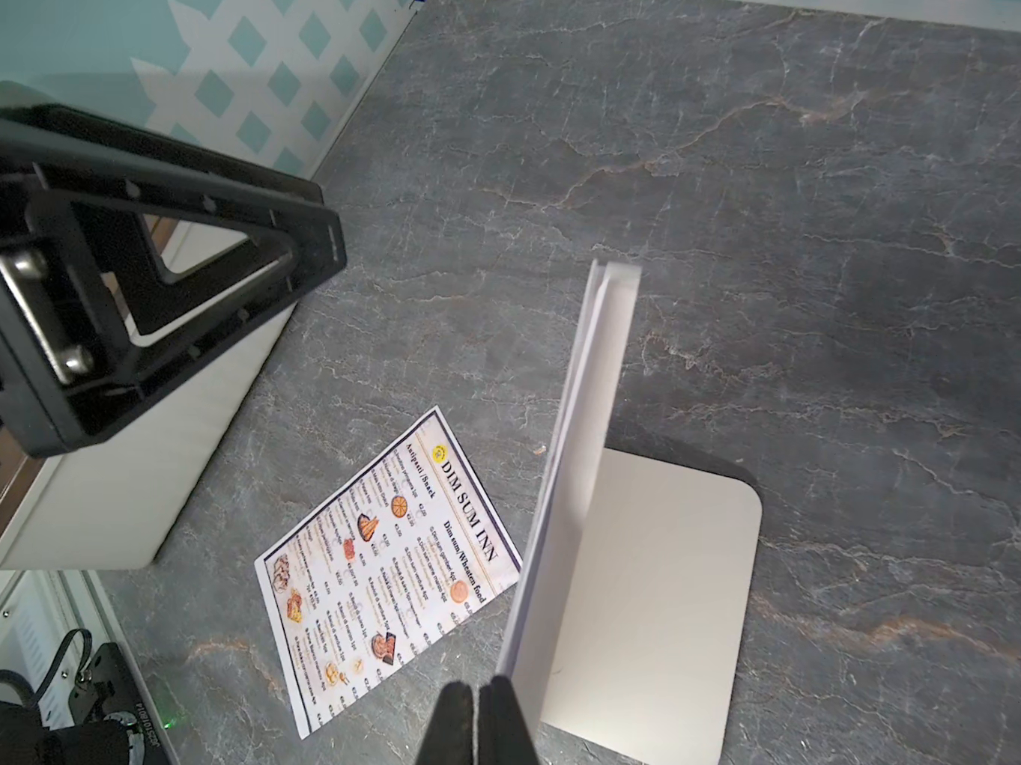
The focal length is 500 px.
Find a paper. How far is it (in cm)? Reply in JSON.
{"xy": [399, 556], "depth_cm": 37.5}
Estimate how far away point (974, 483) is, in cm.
24.4
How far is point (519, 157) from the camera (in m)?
0.422
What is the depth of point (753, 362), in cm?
30.2
